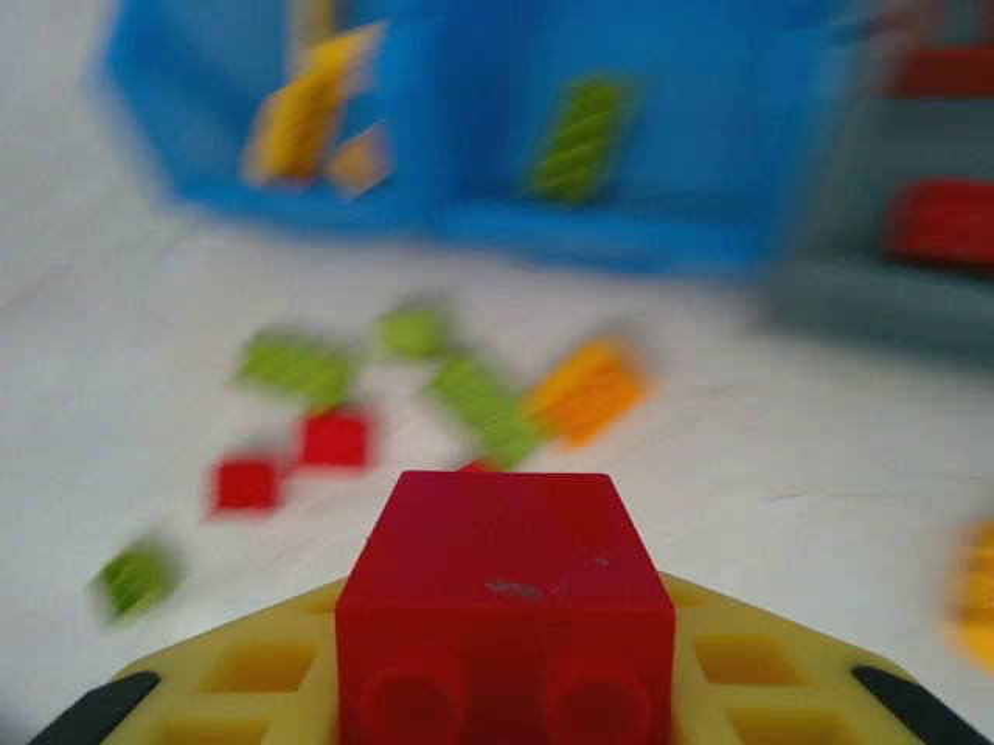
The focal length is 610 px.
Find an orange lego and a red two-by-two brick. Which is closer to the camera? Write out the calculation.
Orange lego: pixel (598, 384), depth ≈ 27.4 cm
Red two-by-two brick: pixel (505, 613), depth ≈ 5.6 cm
Compare the depths: 5.6 < 27.4
Answer: red two-by-two brick
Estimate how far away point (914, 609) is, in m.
0.251
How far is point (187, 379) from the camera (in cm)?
37.1
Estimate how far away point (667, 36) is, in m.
0.318
